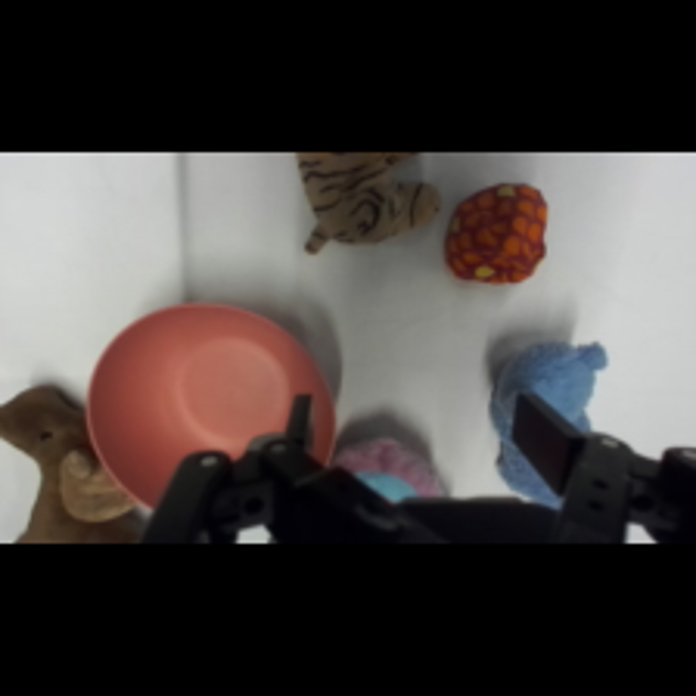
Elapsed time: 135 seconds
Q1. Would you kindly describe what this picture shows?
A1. Black gripper fingers reach over a white surface with a pinkish-red bowl and several soft toys, including a brown one, a striped one, a blue one and a patterned red-orange one.

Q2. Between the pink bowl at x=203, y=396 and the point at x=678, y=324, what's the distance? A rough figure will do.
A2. Straight line: 40 centimeters.

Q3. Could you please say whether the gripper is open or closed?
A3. The gripper is open.

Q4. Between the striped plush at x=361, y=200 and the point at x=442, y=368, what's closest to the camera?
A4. Closer: the striped plush at x=361, y=200

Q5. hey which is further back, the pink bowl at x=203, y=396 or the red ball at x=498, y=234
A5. The farther one is the pink bowl.

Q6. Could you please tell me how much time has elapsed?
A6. 135 seconds

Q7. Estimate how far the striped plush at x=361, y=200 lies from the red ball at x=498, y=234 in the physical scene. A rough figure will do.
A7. Roughly 9 centimeters.

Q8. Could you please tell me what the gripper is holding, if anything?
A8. The gripper does not appear to be holding anything.

